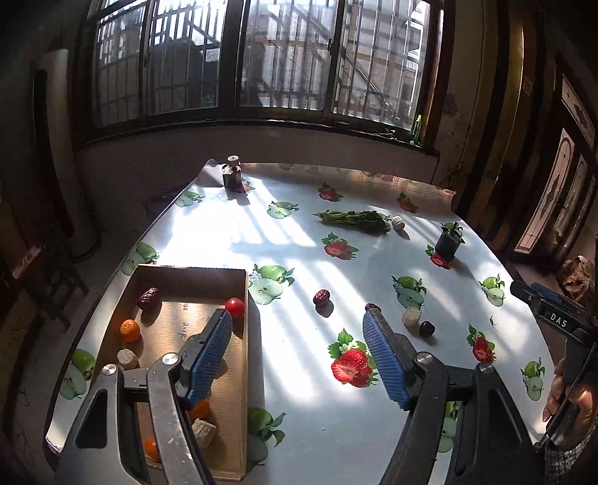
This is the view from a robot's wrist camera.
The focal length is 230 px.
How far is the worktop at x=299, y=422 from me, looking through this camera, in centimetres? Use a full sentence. The distance between the lens and the worktop at x=299, y=422 is 21.7cm.
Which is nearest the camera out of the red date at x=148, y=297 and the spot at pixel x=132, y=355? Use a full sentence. Looking at the red date at x=148, y=297 and the spot at pixel x=132, y=355, what sits nearer the lens is the spot at pixel x=132, y=355.
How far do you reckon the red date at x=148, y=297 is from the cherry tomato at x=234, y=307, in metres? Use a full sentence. A straight line from the red date at x=148, y=297 to the cherry tomato at x=234, y=307 would be 0.144m long.
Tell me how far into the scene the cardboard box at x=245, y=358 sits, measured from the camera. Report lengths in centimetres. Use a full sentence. The cardboard box at x=245, y=358 is at a depth of 24.7cm.
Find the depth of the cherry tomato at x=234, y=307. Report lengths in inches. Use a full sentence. In this image, the depth of the cherry tomato at x=234, y=307 is roughly 12.2in.
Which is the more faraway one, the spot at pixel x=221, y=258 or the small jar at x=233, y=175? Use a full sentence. When the spot at pixel x=221, y=258 and the small jar at x=233, y=175 are compared by camera distance, the farther is the small jar at x=233, y=175.
